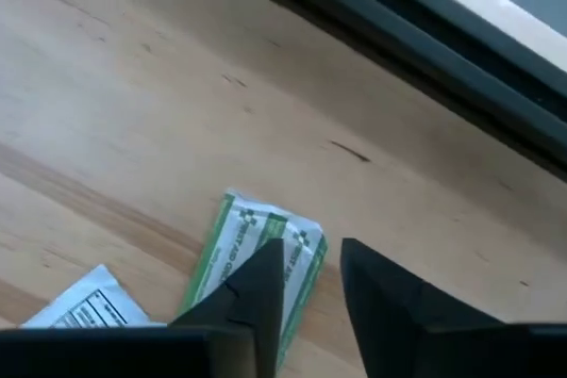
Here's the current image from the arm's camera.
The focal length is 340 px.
Query: After mirroring the image horizontally, which of the two has the smaller x coordinate, the green strip packet seen at column 250, row 223 or the small white packet seen at column 94, row 305?
Result: the green strip packet
Query: After mirroring the image horizontally, which of the two has the larger x coordinate, the small white packet seen at column 94, row 305 or the green strip packet seen at column 250, row 223?
Result: the small white packet
Query: Viewing this photo on a small screen that starts at the top and scrolls down, which of the green strip packet seen at column 250, row 223 or the small white packet seen at column 94, row 305 comes into view last?
Result: the small white packet
